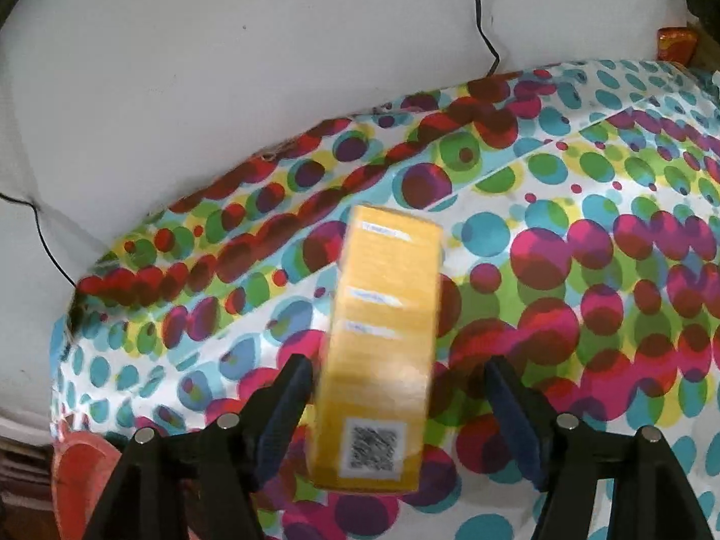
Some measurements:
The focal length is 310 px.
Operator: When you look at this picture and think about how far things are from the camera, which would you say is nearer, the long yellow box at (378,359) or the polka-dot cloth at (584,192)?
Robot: long yellow box
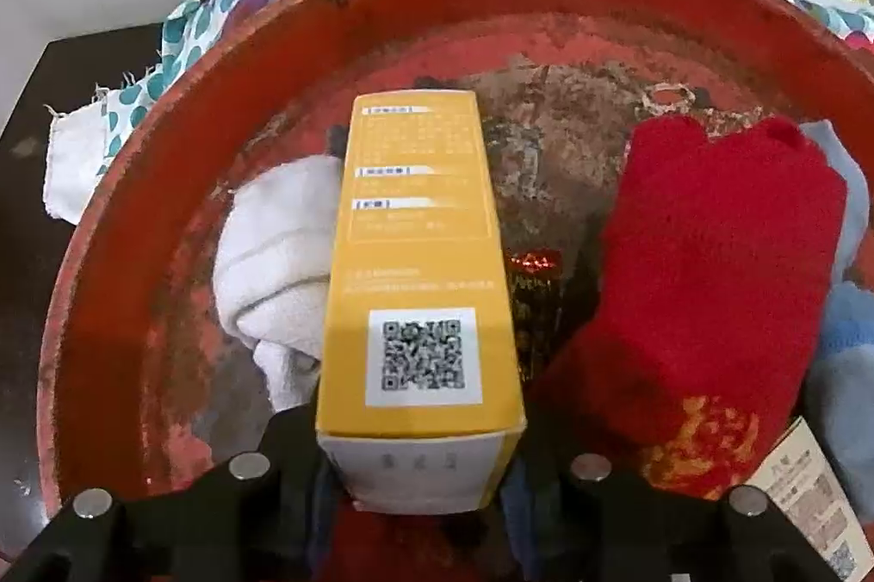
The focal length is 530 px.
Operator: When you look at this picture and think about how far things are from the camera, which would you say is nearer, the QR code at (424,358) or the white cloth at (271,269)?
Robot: QR code
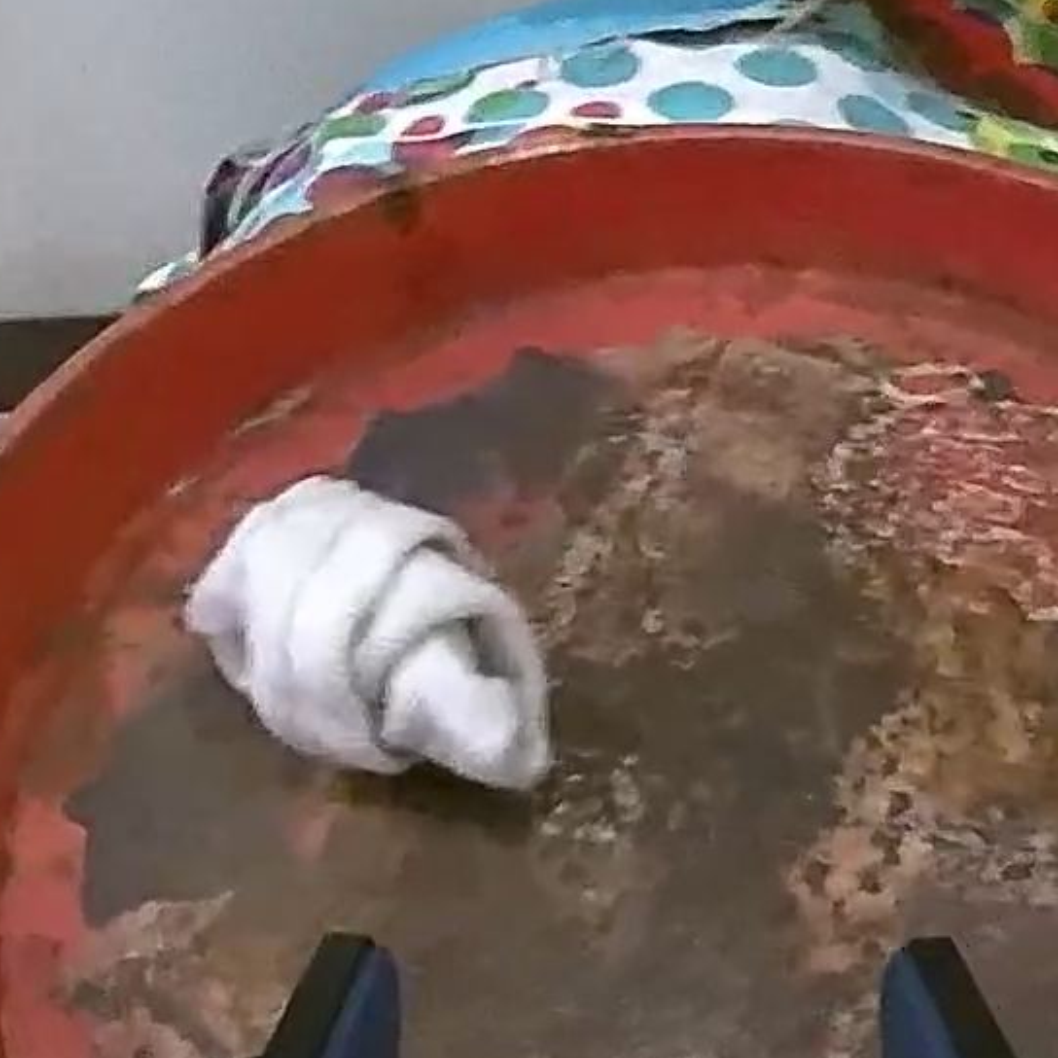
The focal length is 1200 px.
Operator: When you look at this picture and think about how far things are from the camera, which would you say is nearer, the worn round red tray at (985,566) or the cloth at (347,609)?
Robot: cloth
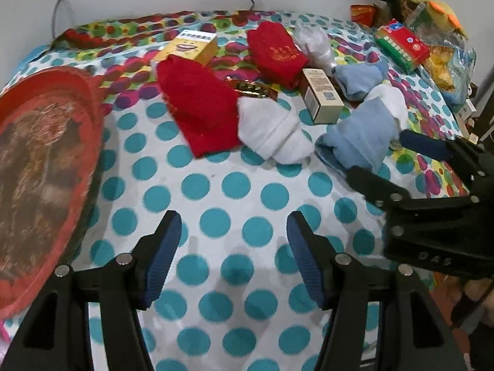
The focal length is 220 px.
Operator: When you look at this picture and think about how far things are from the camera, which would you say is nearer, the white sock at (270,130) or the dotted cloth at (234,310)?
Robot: dotted cloth
